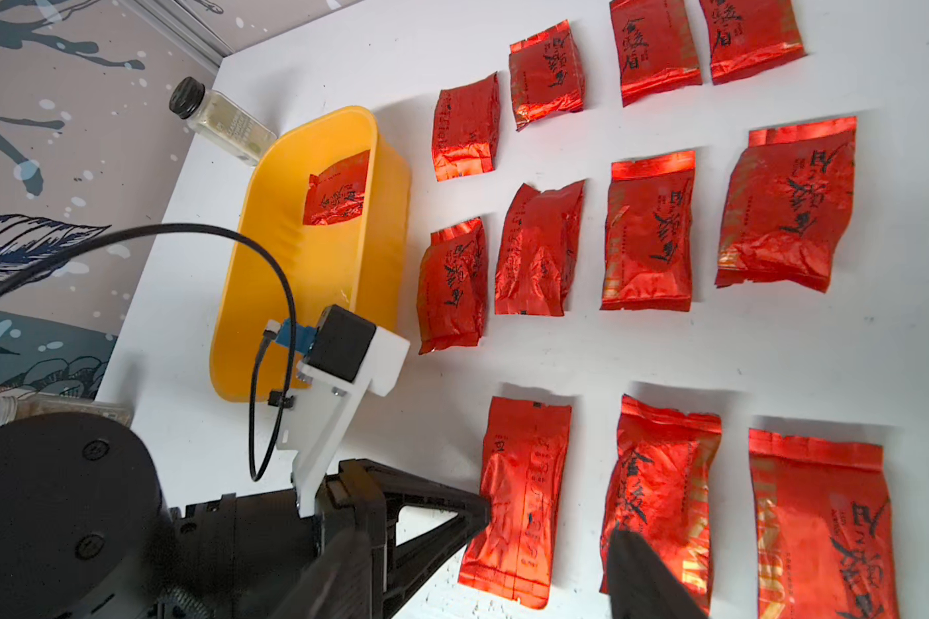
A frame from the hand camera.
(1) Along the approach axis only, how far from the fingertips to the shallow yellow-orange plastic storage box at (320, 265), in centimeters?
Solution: 35.2 cm more.
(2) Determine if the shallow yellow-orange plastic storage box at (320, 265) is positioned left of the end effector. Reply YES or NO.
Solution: YES
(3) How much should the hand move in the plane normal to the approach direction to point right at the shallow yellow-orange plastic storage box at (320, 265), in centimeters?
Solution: Move the gripper 16.7 cm to the left and 8.5 cm down.
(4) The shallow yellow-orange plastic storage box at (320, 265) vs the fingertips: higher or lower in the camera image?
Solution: The shallow yellow-orange plastic storage box at (320, 265) is higher in the camera image.
